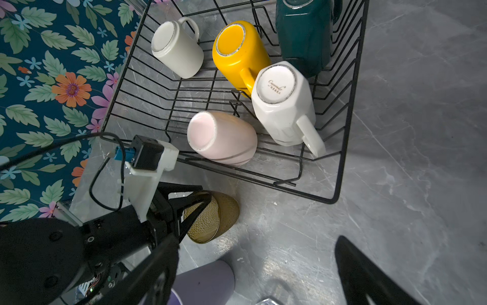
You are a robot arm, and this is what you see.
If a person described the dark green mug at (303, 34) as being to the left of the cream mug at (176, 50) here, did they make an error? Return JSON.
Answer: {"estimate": "yes"}
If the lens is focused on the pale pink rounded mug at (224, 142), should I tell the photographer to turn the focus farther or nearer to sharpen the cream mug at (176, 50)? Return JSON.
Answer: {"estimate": "farther"}
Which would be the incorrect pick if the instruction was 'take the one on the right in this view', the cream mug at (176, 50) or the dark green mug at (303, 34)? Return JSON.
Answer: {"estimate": "the cream mug"}
